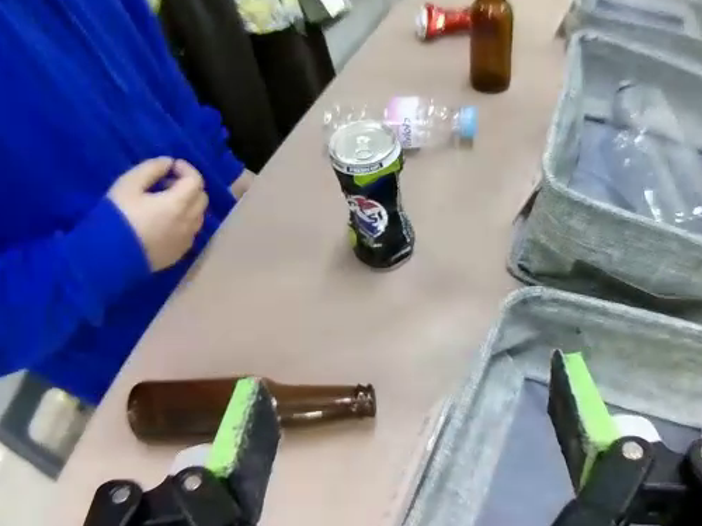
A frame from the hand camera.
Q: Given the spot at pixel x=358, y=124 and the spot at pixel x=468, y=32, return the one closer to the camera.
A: The spot at pixel x=358, y=124
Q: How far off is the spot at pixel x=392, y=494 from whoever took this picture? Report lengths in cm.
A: 34.2 cm
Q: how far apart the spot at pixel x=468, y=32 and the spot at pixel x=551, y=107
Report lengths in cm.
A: 21.9 cm
